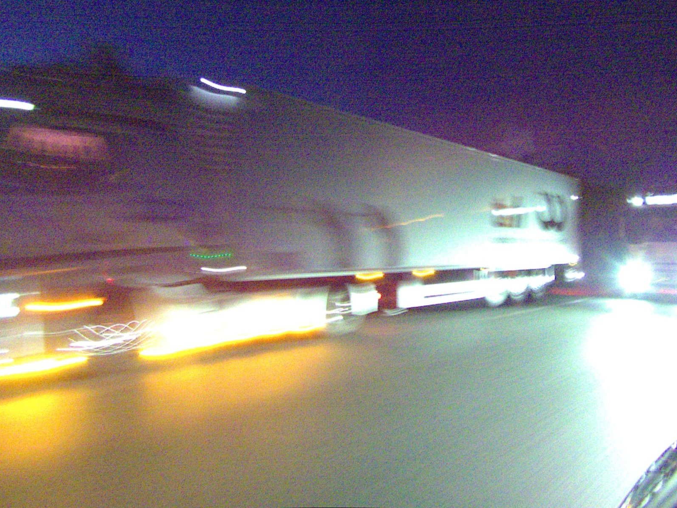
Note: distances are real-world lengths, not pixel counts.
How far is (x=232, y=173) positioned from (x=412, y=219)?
13.1 feet

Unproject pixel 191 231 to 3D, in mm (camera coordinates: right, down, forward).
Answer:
(-2043, -297, 5830)

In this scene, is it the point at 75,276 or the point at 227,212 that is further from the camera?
the point at 227,212

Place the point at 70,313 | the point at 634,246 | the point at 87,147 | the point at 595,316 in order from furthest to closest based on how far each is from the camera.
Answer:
the point at 634,246, the point at 595,316, the point at 87,147, the point at 70,313

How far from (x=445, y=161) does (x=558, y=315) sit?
14.3 feet

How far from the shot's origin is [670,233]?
1337cm

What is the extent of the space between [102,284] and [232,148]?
253cm

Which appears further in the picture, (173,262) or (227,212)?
(227,212)

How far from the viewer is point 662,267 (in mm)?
13435

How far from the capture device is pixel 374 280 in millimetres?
9857

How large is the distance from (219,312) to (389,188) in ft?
13.5

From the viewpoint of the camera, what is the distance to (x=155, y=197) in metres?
5.52

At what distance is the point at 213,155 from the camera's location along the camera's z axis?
237 inches

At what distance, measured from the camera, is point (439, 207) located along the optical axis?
9.44 meters

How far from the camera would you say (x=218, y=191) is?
6101 millimetres

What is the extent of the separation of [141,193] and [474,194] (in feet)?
25.4

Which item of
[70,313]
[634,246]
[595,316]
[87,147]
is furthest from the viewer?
[634,246]

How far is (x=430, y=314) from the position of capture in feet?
33.2

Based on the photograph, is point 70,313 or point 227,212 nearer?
point 70,313

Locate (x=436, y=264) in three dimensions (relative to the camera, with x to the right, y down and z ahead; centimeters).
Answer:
(218, 23, 936)

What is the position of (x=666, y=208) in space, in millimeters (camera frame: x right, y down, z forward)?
(10682, -1444, 13790)

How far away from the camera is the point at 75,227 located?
4951mm

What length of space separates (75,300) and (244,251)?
2483 mm
